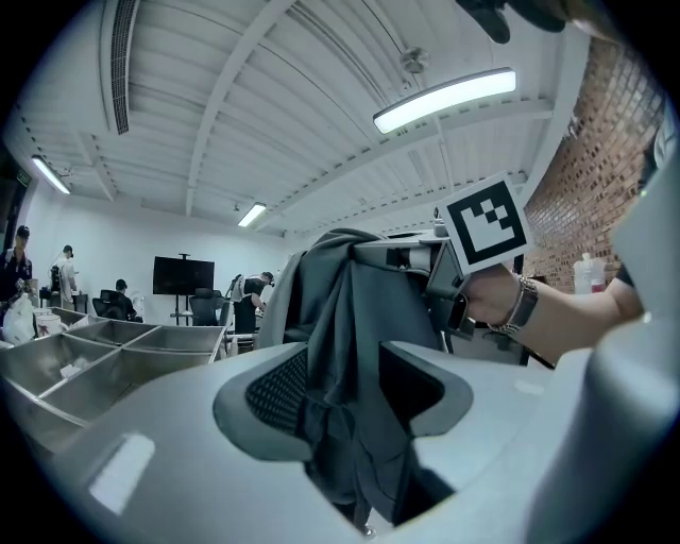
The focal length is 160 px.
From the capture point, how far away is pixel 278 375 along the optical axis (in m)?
0.061

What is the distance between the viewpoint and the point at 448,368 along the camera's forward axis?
5.0 centimetres

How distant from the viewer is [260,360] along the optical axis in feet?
0.197

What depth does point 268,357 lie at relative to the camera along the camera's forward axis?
64 mm

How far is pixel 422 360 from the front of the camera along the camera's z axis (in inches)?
2.35

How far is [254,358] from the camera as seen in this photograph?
0.202ft

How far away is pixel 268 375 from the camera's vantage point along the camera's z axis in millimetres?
54

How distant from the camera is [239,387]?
41 millimetres
